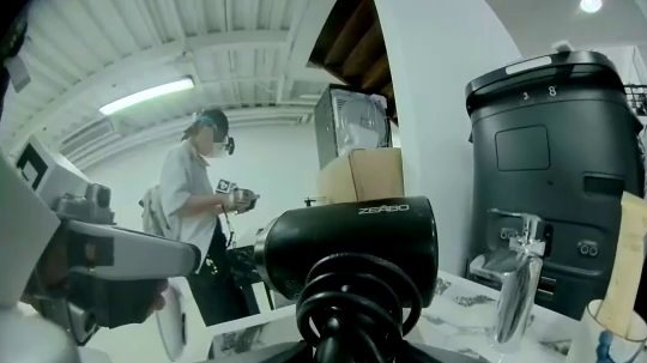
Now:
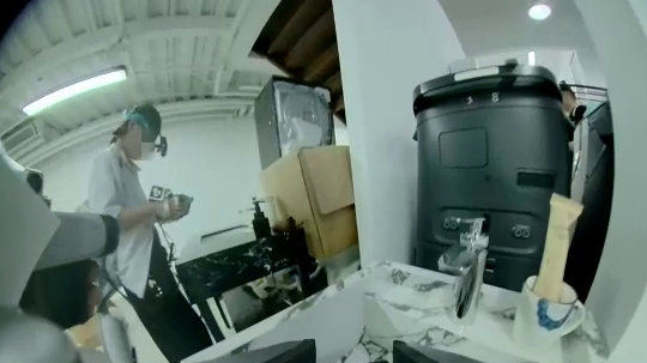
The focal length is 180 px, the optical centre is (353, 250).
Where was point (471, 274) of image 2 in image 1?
[520, 290]
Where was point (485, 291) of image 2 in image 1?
[537, 315]
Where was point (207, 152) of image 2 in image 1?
[272, 155]
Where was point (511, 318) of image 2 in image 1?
[563, 352]
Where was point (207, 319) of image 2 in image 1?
[250, 300]
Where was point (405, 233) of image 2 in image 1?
[458, 243]
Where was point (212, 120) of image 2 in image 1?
[276, 126]
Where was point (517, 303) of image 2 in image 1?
[573, 334]
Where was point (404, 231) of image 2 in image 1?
[456, 242]
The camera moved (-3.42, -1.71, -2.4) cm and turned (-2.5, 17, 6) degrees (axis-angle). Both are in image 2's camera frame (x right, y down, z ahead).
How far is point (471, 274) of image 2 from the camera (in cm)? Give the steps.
In image 1: (520, 290)
Lens distortion: too large to triangulate
Depth by eye ≈ 23.7 cm
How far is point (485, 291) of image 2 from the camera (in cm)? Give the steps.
In image 1: (537, 315)
Lens distortion: too large to triangulate
Depth by eye ≈ 28.7 cm
